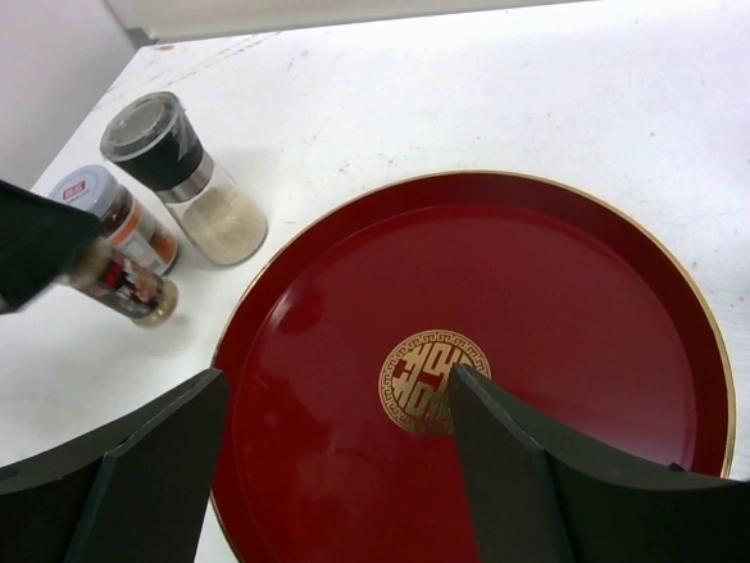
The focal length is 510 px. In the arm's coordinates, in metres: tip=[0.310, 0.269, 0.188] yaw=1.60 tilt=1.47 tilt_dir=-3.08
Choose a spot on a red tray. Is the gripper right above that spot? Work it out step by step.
Red tray: at (557, 334)
Where the gripper would land: (445, 501)
Error right in the picture ≈ 0.079 m
Error up in the picture ≈ 0.090 m
Picture right, in the arm's axes = (cos(yaw), sin(yaw)) = (cos(1.60), sin(1.60)) = (-0.029, 1.000)
Picture up, in the arm's axes = (-sin(yaw), cos(yaw)) = (-1.000, -0.029)
Move = error right · picture right + error up · picture up = 0.079 · (-0.029, 1.000) + 0.090 · (-1.000, -0.029) = (-0.092, 0.076) m
Target = tip + move = (0.310, 0.269) + (-0.092, 0.076) = (0.218, 0.345) m
Length of the move = √((-0.092)² + 0.076²) = 0.119 m
Lined up (within 0.02 m)? 0.119 ≥ 0.02, so no
